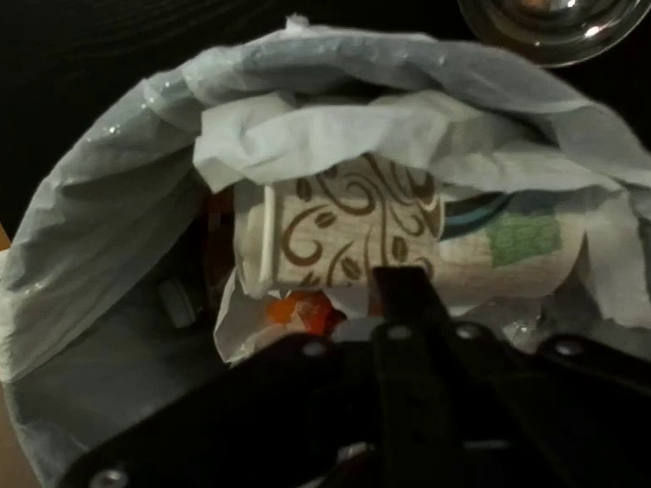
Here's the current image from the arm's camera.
**Question:** What distance separates the paper cup at (358, 219) from the camera (inches)? Roughly is fine. Just the number.
**Answer:** 8

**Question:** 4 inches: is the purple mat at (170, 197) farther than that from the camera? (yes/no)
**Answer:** not found

**Question:** Not the pixel distance, the real one: how far is the liner at (98, 195) from the spot at pixel (557, 90) (inches)? Roughly is fine. Just the number.
**Answer:** 6

**Question:** what is distance of the spot at pixel (591, 83) to the camera
[inches] Roughly is fine. Just the number.
**Answer:** 17

